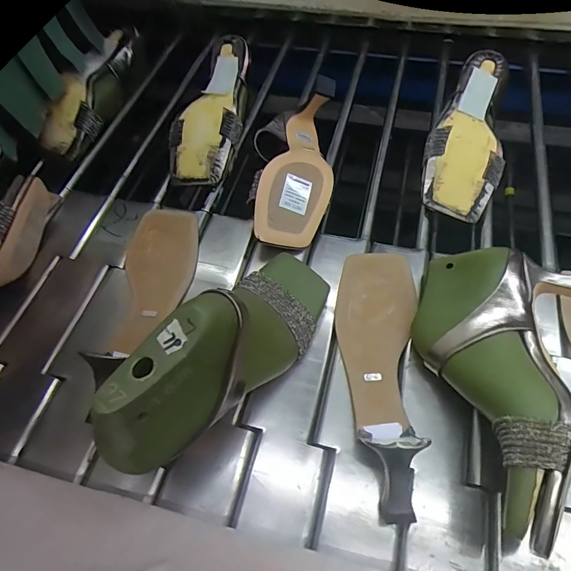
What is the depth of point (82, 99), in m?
0.53
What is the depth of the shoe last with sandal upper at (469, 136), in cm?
48.3
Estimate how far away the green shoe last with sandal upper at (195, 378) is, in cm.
32.1
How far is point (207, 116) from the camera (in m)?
0.49
